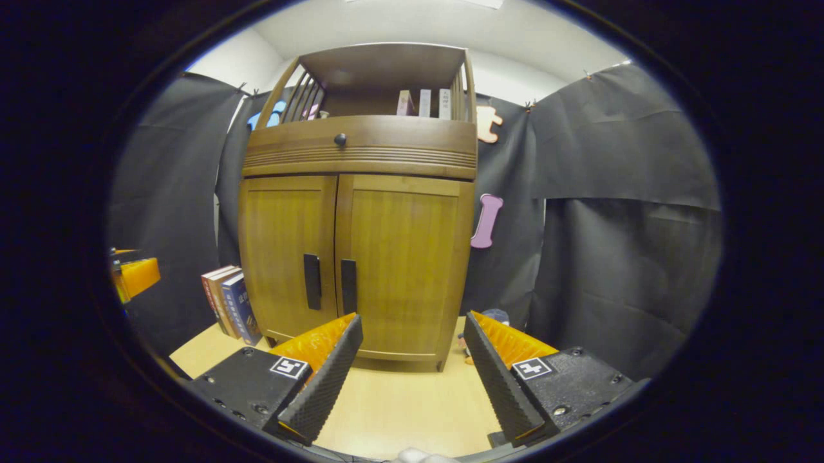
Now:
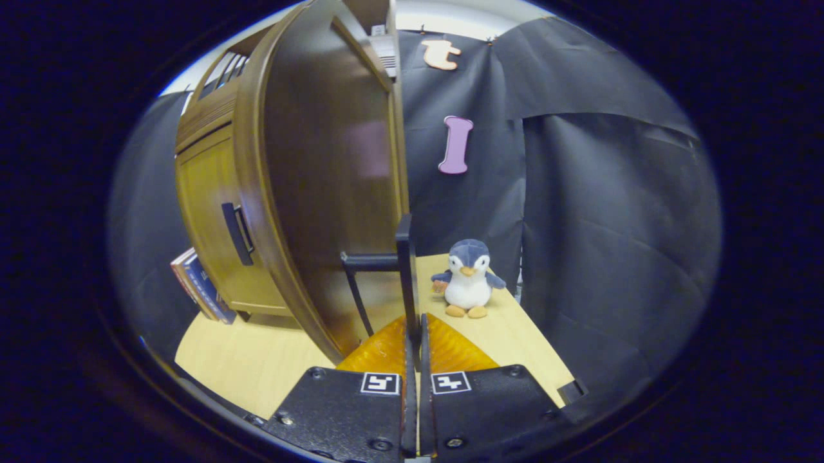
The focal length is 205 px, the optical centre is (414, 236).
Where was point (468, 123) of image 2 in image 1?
[499, 202]
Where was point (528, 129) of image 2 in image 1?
[550, 209]
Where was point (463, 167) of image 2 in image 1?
[489, 242]
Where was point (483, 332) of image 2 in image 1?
hidden
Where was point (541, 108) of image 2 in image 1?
[565, 191]
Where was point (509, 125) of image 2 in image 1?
[534, 203]
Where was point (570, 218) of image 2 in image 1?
[574, 291]
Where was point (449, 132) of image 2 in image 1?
[483, 209]
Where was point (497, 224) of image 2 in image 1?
[509, 294]
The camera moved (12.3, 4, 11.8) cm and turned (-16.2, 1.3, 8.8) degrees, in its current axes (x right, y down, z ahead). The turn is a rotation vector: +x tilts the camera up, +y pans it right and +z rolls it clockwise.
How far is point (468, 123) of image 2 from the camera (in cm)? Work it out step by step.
Match in image 1: (499, 202)
Lens distortion: too large to triangulate
Depth by eye ≈ 76.4 cm
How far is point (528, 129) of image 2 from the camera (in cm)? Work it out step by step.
Match in image 1: (550, 209)
Lens distortion: too large to triangulate
Depth by eye ≈ 70.4 cm
